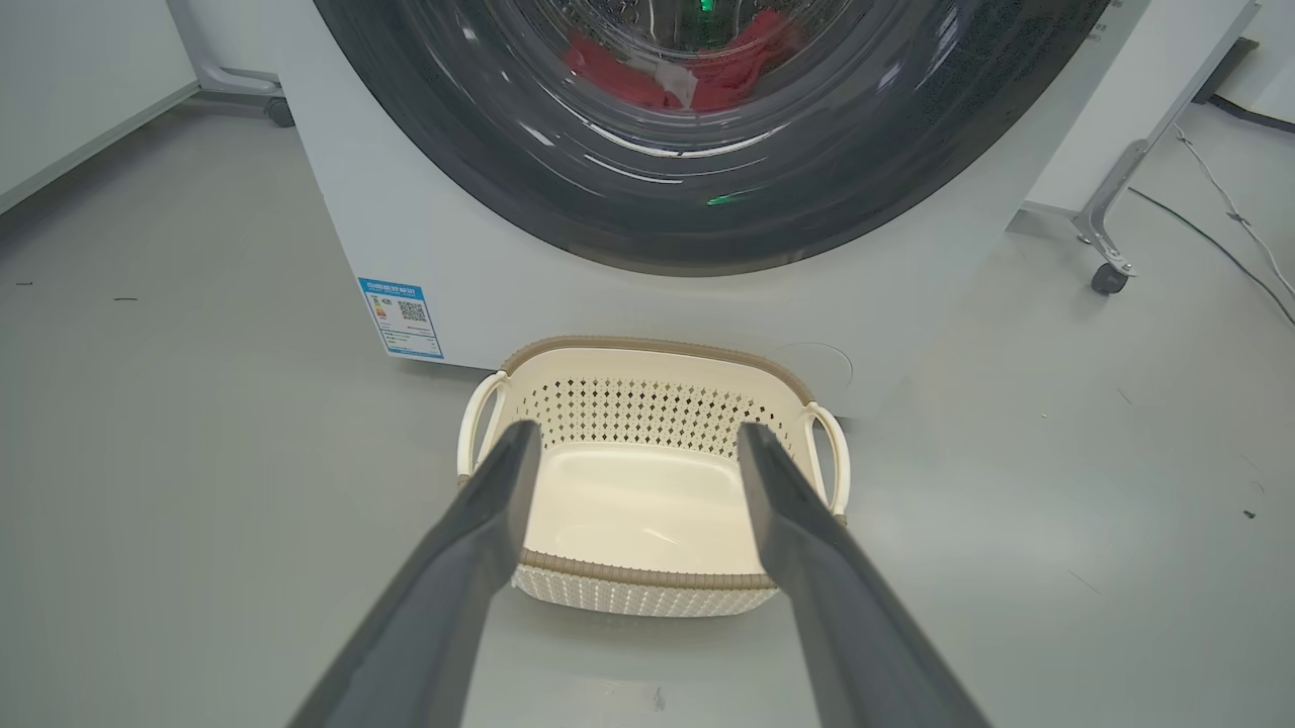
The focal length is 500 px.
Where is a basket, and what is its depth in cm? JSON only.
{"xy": [649, 411], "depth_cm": 53.2}
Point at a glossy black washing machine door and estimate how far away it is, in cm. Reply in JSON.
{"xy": [709, 202], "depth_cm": 36.4}
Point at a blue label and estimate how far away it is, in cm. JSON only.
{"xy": [402, 320], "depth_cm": 54.3}
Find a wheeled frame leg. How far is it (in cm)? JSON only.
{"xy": [1107, 274], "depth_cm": 91.0}
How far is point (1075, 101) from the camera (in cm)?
32.4
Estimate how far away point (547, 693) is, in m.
0.398
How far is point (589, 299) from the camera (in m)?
0.495
